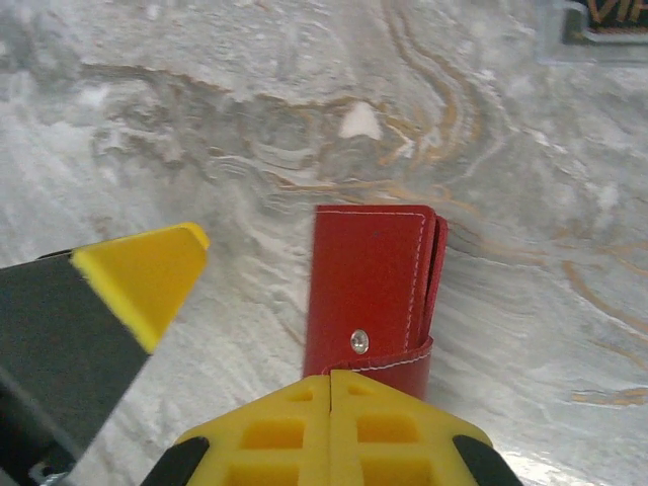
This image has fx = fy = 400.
Input: What's the camera's distance to the card holder at (370, 273)? Tell me briefly.
Output: It's roughly 5.9 inches from the lens.
Input: Please report the distance between the lens and point (24, 382). Tell me briefly.
Output: It's 4.0 inches away.
Input: Tell me the distance from the viewpoint to point (524, 334). Tell me briefly.
Output: I'd say 6.0 inches.
Input: Work out how far point (49, 135) is from the camera's viewpoint. Tell me briefly.
Output: About 13.0 inches from the camera.
Input: Range to point (467, 194)? Tell me briefly.
Output: Roughly 6.4 inches.
Input: What's the depth of point (187, 272) in this frame? Tell me briefly.
Output: It's about 5.1 inches away.
